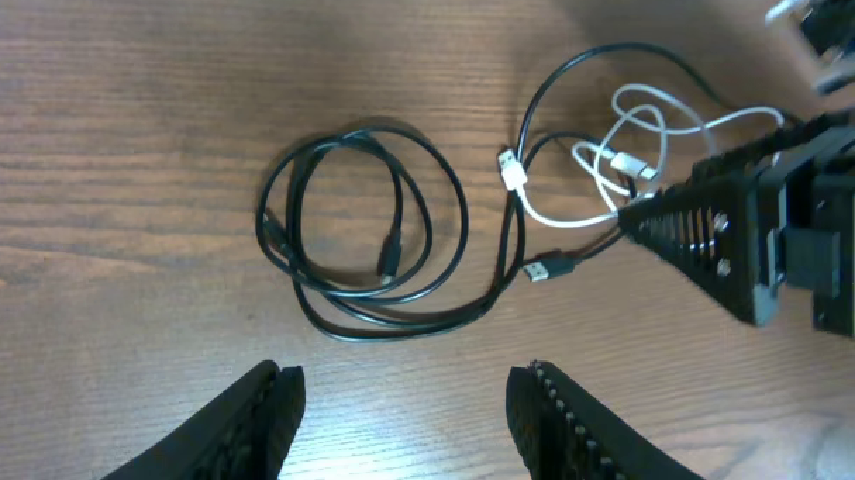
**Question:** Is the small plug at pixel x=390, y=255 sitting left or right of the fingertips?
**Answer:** Going by the photo, left.

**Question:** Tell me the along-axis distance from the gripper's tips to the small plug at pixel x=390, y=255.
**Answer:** The small plug at pixel x=390, y=255: 0.182 m.

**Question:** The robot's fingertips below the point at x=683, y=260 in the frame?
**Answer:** Yes.

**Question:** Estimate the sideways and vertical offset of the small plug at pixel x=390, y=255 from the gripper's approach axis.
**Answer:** The gripper should go 0.010 m left and 0.072 m down.

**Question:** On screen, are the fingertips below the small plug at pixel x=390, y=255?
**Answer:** Yes.

